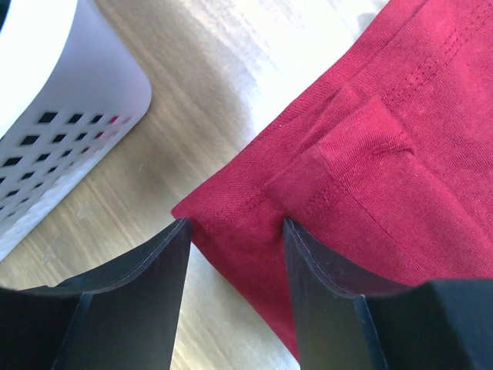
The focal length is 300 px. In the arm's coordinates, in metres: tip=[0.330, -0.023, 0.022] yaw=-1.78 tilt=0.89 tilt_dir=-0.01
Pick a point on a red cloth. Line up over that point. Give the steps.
Red cloth: at (377, 159)
Where the gripper would land: (239, 225)
Gap right in the picture ≈ 0.068 m
Gap up in the picture ≈ 0.033 m
Picture right, in the arm's axes = (cos(yaw), sin(yaw)) = (cos(-1.78), sin(-1.78)) = (-0.208, -0.978)
Picture up, in the arm's axes = (-sin(yaw), cos(yaw)) = (0.978, -0.208)
Move = gap right · picture right + gap up · picture up = 0.068 · (-0.208, -0.978) + 0.033 · (0.978, -0.208) = (0.018, -0.073) m
Target = tip + move = (0.330, -0.023) + (0.018, -0.073) = (0.348, -0.096) m
Length of the move = √(0.018² + (-0.073)²) = 0.075 m
Lined up already (within 0.02 m)? 0.075 ≥ 0.02, so no
